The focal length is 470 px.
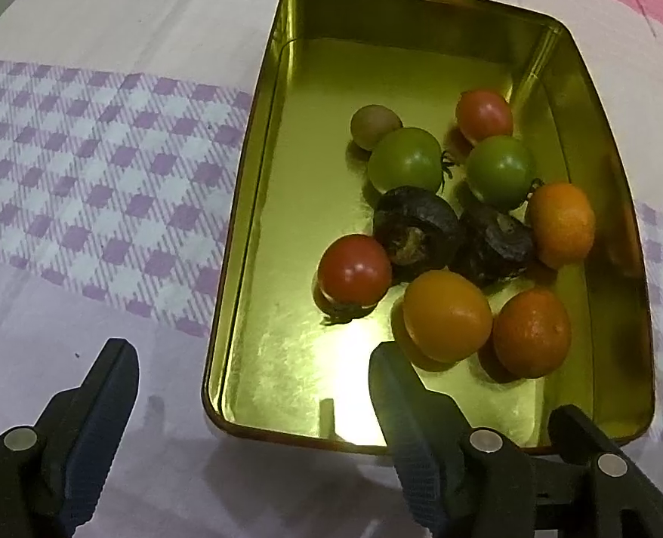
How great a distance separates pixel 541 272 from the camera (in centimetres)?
21.6

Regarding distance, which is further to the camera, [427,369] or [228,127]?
[228,127]

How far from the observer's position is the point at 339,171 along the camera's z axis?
229 mm

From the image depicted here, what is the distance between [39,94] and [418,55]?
9.67 inches

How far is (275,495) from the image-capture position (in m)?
0.17

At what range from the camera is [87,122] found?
0.23 m

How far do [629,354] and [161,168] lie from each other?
0.24m

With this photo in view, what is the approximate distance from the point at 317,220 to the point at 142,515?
154mm

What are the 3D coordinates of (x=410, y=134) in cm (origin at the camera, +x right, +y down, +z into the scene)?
(3.7, -6.0, 20.4)

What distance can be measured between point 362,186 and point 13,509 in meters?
0.20

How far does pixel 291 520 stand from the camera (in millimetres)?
166

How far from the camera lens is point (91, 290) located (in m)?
0.20

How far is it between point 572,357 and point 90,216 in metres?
0.25

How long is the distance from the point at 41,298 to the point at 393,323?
165 mm

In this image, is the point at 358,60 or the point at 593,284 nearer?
the point at 593,284

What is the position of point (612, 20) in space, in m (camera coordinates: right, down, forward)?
(0.262, -0.206, 0.315)

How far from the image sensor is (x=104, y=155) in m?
0.22

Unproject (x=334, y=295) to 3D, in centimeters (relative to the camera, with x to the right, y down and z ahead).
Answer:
(0.1, 1.1, 18.6)

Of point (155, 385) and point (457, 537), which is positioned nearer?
point (457, 537)

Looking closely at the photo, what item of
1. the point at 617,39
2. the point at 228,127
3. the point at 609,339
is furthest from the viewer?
the point at 617,39

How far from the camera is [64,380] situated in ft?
0.59

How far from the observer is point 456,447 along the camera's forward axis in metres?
0.08

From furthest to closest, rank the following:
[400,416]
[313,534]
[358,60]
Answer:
[358,60], [313,534], [400,416]
